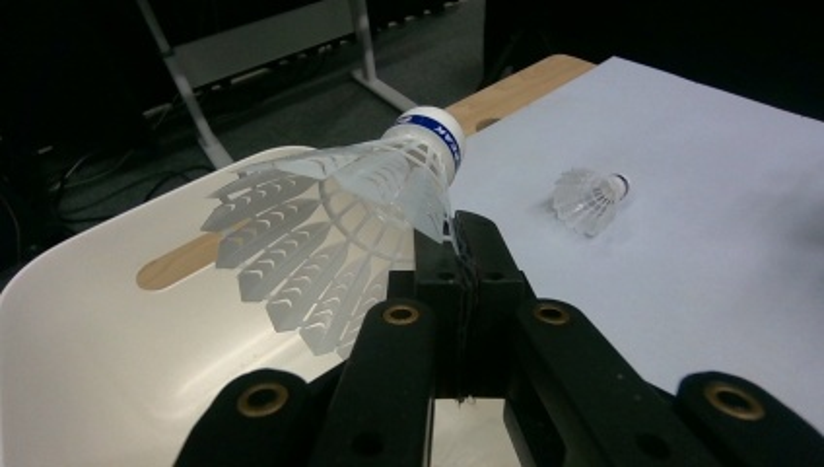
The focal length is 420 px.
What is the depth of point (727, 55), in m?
0.933
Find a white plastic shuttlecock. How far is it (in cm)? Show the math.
Pixel: (591, 191)
Endpoints: (559, 181), (615, 212)
Apparent span = sqrt((615 - 559)^2 + (212 - 181)^2) = 64 px
Actual span ≈ 6.4 cm
Distance from the camera = focal length * actual span / apparent span = 420 * 6.4 / 64 = 42.0 cm
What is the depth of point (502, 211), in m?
0.430
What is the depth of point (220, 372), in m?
0.316
